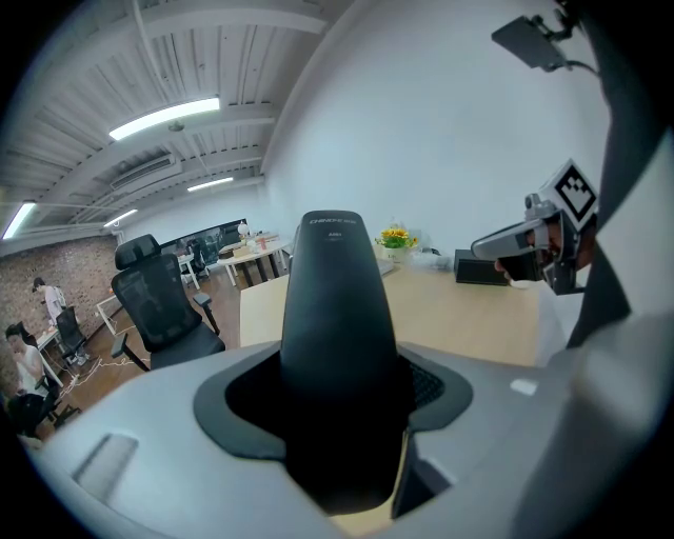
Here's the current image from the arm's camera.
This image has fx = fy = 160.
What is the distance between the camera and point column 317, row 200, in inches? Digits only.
72.4
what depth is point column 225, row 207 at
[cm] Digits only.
409.4
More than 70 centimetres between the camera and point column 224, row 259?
yep
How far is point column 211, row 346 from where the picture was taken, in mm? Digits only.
723
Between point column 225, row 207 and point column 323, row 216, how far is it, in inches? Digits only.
217.4
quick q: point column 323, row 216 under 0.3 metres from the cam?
yep
